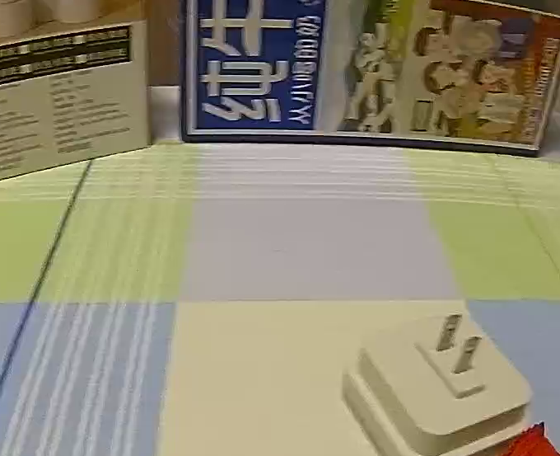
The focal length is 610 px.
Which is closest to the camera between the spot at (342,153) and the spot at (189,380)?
Looks like the spot at (189,380).
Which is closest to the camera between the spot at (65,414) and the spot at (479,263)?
Looks like the spot at (65,414).
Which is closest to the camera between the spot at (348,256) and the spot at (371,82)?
Looks like the spot at (348,256).
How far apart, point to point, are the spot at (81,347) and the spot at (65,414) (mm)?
About 38mm.
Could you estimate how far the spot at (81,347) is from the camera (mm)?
Close to 257mm.
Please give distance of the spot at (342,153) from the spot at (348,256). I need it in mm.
Looks like 121mm.
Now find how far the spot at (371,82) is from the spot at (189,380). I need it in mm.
Best guess: 255mm.
